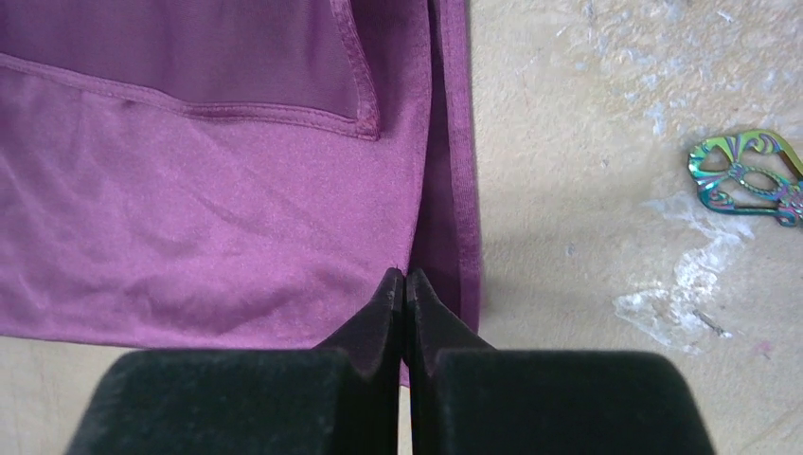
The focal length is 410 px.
Depth check: is the cloth at (x=238, y=154) closer to or farther from the camera than the ornate rainbow handle is? Answer closer or farther.
Answer:
farther
When the ornate rainbow handle is moved to the cloth at (x=238, y=154), does it go right or left in the photo?
Answer:
left
